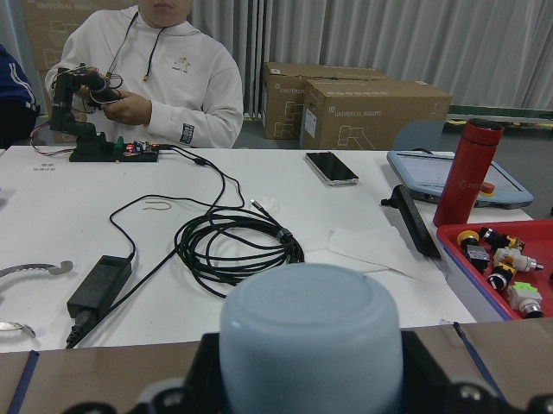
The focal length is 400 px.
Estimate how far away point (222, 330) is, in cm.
12.1
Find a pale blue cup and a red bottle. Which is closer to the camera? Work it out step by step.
Pale blue cup: at (309, 338), depth ≈ 10.6 cm
Red bottle: at (479, 141), depth ≈ 70.8 cm
Depths: 10.6 < 70.8
Answer: pale blue cup
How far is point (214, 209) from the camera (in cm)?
80.9
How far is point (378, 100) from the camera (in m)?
2.529
